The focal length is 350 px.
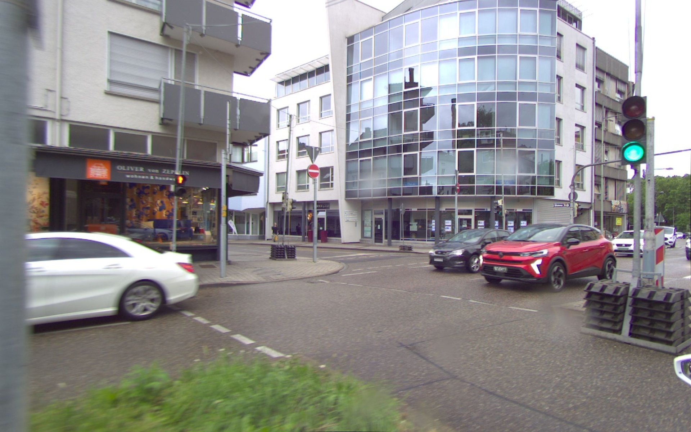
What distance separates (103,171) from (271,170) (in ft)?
85.5

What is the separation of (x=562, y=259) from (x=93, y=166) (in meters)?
11.8

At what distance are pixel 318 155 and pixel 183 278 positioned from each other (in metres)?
25.6

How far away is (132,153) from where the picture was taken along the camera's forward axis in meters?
9.45

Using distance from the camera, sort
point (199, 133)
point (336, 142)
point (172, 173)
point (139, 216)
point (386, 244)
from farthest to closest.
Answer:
point (336, 142) > point (386, 244) > point (139, 216) > point (199, 133) > point (172, 173)

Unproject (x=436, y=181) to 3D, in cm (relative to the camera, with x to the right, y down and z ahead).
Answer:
(614, -245, 2466)

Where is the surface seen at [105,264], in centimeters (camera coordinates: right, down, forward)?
(-367, 67, 535)

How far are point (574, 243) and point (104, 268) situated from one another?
389 inches

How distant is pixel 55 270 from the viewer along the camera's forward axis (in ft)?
16.3

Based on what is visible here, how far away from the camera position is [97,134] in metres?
13.0

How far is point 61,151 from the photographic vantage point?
8.46 meters

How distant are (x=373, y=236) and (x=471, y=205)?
7955mm

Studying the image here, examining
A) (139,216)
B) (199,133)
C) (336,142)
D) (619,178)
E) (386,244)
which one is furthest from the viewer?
(619,178)

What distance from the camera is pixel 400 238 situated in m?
26.7

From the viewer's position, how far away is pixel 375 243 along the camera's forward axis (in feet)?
88.0

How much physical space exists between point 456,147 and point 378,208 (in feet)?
30.6

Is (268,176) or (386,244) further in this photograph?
(268,176)

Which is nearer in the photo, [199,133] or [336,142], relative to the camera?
[199,133]

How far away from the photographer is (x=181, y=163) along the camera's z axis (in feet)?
33.1

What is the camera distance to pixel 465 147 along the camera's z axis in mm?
23841

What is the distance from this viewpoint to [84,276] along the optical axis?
5.17 meters

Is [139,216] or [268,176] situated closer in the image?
[139,216]

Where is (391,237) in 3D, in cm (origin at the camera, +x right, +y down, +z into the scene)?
(332, 139, 2721)
